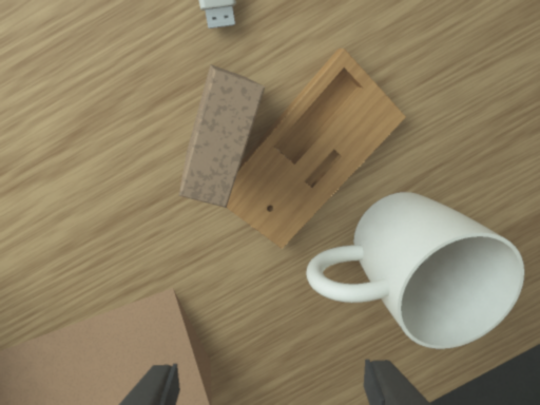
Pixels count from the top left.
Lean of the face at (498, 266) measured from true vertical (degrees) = 1
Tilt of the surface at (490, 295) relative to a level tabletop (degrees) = 89
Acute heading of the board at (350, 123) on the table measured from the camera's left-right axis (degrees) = 48
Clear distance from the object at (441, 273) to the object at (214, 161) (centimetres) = 8
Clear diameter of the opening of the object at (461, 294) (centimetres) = 7
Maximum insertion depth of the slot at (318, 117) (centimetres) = 1
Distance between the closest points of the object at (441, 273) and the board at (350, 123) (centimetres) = 2
